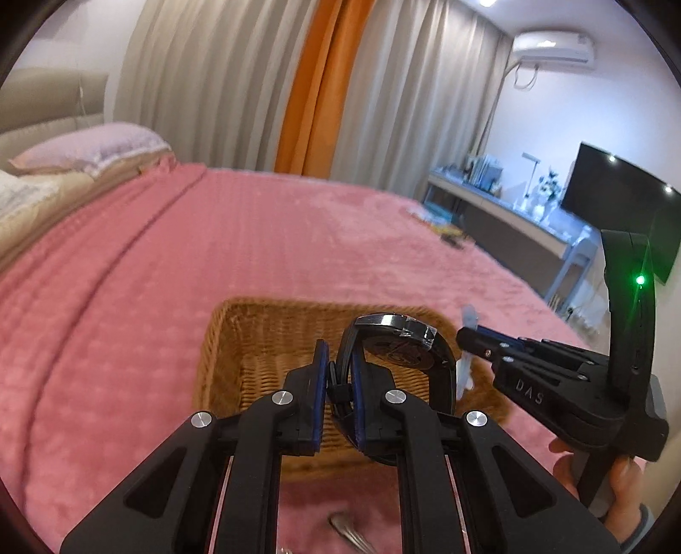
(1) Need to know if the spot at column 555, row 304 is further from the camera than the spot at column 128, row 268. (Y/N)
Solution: Y.
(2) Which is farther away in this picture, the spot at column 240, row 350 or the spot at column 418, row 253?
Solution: The spot at column 418, row 253.
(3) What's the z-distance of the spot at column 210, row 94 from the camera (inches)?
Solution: About 50.7 inches.
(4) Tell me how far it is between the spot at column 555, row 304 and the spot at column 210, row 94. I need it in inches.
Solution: About 107.0 inches.
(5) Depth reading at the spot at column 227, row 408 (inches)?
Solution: About 7.6 inches.
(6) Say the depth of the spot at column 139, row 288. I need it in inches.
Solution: About 12.4 inches.
